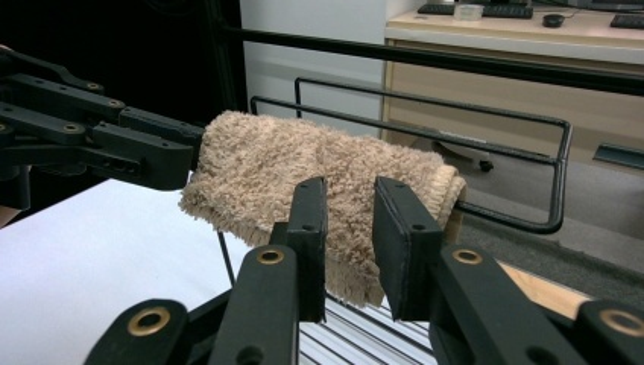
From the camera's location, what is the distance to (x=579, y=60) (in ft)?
3.33

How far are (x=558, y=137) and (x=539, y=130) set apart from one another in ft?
0.21

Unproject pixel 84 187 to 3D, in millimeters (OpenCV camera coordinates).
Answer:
(-1058, 25, 1462)

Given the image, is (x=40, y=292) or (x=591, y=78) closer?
(x=40, y=292)

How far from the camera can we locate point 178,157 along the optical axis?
5.96 inches

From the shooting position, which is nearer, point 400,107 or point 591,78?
point 591,78

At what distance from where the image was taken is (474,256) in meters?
0.07

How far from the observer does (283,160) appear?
0.529 feet

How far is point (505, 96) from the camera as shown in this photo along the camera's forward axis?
4.028 ft

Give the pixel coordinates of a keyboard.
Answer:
[448, 8]

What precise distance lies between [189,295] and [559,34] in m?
1.28

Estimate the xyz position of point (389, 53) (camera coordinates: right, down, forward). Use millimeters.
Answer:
(218, -410, 1055)

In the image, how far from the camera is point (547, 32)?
106.4 cm

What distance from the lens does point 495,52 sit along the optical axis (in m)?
1.14

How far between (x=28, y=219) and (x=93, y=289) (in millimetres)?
241

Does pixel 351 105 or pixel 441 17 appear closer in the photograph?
pixel 441 17

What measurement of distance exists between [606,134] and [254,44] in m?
1.59

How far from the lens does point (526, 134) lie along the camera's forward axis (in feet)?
4.09
